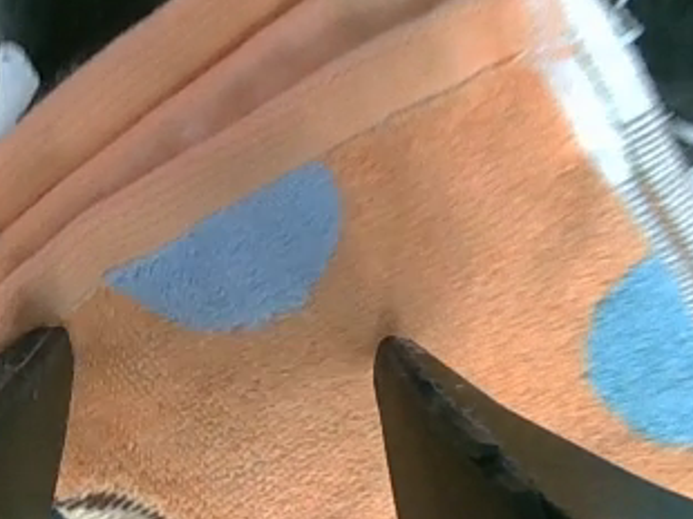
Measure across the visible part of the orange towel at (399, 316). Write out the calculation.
Real span ≈ 12.0 cm
Endpoints: (64, 512), (675, 156)
Apparent span = √((675 - 64)² + (512 - 156)²) = 707 px
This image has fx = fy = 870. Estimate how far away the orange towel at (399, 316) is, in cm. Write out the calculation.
Depth = focal length × real span / apparent span = 870 × 12.0 / 707 = 14.8 cm
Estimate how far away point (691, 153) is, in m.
0.162
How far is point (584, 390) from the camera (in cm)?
15.5
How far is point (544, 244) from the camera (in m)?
0.143
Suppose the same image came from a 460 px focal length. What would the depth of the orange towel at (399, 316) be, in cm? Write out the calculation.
Depth = focal length × real span / apparent span = 460 × 12.0 / 707 = 7.8 cm
